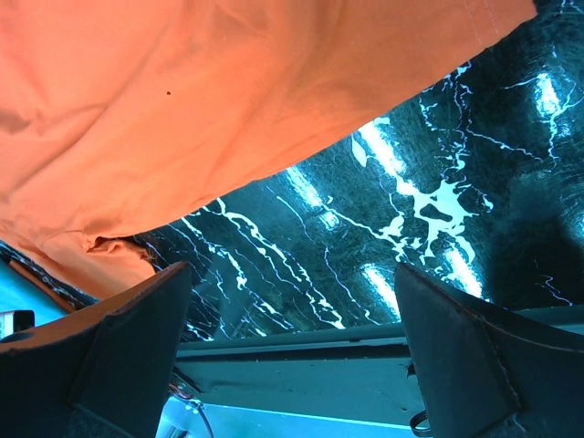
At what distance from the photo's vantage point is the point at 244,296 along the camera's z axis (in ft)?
1.136

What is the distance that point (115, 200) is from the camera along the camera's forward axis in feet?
1.008

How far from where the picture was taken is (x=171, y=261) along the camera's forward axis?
35.8 cm

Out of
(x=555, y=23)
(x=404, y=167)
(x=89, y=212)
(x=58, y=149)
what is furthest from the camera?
(x=89, y=212)

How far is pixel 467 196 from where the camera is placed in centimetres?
18.7

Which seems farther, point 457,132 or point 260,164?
point 260,164

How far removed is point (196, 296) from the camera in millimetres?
385

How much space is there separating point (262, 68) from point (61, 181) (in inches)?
9.15

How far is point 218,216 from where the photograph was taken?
0.281 meters

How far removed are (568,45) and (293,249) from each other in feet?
0.636

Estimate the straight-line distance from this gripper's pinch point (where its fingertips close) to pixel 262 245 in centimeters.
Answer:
13.5

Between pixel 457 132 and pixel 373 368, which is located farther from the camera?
pixel 373 368

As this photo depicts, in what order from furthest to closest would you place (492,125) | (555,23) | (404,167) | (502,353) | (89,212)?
(89,212)
(404,167)
(492,125)
(555,23)
(502,353)

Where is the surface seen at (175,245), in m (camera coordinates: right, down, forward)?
(-0.112, 0.021, 0.333)

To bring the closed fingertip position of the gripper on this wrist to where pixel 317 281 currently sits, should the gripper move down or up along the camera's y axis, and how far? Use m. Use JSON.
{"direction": "down", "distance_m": 0.027}

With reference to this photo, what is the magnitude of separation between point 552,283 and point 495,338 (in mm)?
164

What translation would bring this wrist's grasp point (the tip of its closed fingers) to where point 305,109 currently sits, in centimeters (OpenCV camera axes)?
(0.7, -7.9, 3.8)

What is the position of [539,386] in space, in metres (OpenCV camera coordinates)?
(0.042, 0.028, 0.061)

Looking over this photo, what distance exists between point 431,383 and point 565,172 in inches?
4.70

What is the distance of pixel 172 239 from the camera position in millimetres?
329

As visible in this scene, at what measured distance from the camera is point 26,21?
0.726 ft

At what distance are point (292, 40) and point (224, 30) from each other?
36 millimetres

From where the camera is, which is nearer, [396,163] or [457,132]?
[457,132]

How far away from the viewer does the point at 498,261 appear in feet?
0.675

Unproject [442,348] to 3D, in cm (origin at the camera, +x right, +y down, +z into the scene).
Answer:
(4.2, 3.6, 10.1)

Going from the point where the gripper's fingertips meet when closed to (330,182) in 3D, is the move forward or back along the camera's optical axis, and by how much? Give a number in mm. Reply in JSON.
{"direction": "forward", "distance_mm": 67}

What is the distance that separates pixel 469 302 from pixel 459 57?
102 mm
